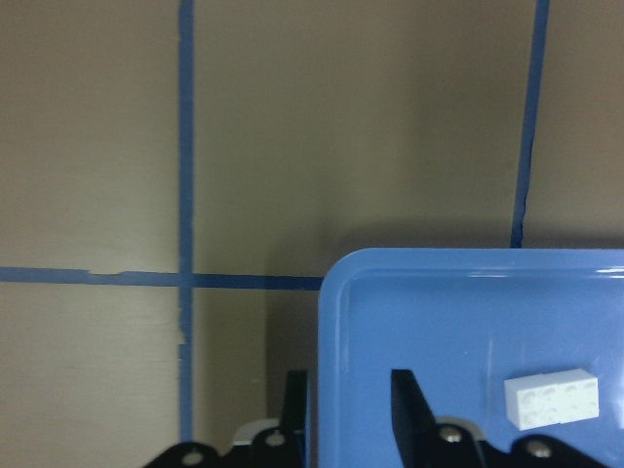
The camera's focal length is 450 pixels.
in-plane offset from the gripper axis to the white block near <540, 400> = 0.15 m to the right, 0.08 m down
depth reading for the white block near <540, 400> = 0.33 m
